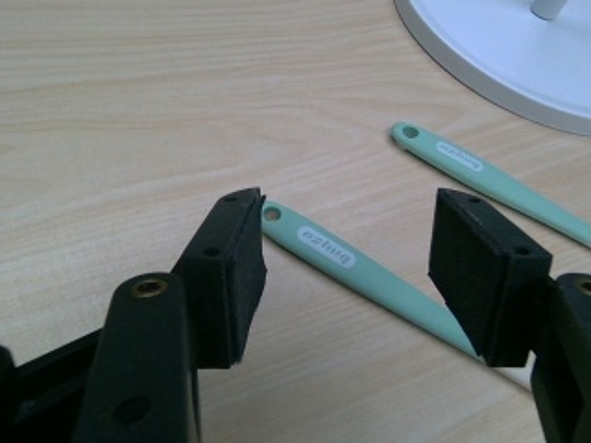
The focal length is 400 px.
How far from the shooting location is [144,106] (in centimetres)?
18.4

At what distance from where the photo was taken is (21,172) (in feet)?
0.52

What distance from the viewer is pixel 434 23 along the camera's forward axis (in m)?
0.23

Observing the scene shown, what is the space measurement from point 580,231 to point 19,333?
0.736ft

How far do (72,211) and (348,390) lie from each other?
0.387ft

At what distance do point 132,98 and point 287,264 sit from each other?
0.10 m

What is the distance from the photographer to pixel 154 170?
16.7 centimetres

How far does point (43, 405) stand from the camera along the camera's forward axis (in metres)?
0.07

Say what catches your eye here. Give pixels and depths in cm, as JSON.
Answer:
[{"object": "mint handle", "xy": [348, 264], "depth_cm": 14.9}]

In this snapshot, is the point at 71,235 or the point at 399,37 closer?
the point at 71,235

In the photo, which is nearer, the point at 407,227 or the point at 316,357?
the point at 316,357

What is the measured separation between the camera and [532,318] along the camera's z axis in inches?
3.02

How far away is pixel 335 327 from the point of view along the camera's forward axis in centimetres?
14.4

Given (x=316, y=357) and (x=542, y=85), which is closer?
(x=316, y=357)

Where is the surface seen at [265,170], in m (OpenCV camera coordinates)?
(-0.013, -0.022, 0.175)

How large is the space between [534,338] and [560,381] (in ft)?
0.04

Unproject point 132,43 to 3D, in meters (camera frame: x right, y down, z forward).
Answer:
(-0.080, -0.088, 0.203)

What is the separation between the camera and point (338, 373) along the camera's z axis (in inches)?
5.35
